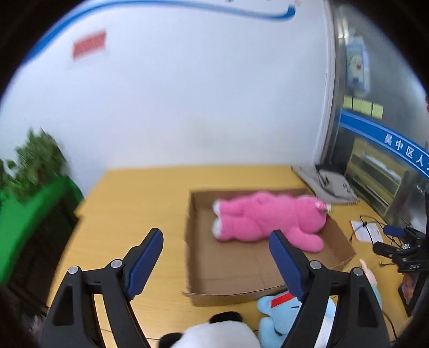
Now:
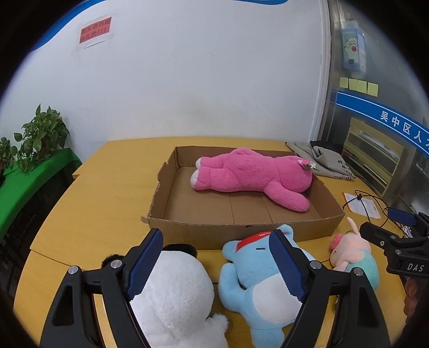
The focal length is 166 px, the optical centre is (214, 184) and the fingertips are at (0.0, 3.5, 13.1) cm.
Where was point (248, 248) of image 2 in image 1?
[283, 306]
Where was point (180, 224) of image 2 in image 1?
[221, 296]
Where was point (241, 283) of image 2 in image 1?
[279, 333]
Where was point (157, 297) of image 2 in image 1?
out of view
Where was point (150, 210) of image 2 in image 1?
[188, 280]
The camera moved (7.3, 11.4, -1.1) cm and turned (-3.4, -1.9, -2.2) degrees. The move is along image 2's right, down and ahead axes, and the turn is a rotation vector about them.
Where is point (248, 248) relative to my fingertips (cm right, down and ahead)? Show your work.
Match in image 1: (283, 306)
Lens distortion: too large to triangulate
Depth by eye: about 23.7 cm
Right of the camera: about 5.2 cm
Down from the camera: about 9.8 cm
Offset = (right, down, depth) - fingertips = (5.2, 9.8, 23.7) - (0.0, 3.5, 13.1) = (5.2, 6.3, 10.6) cm
Between the fingers? no
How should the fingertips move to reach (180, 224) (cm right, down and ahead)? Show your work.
Match in image 1: (221, 296)
Lens distortion: too large to triangulate
Depth by eye: about 26.4 cm
Right of the camera: about -5.7 cm
Down from the camera: about 6.6 cm
Offset = (right, down, depth) - fingertips = (-5.7, 6.6, 26.4) - (0.0, 3.5, 13.1) = (-5.7, 3.1, 13.3) cm
Between the fingers? no
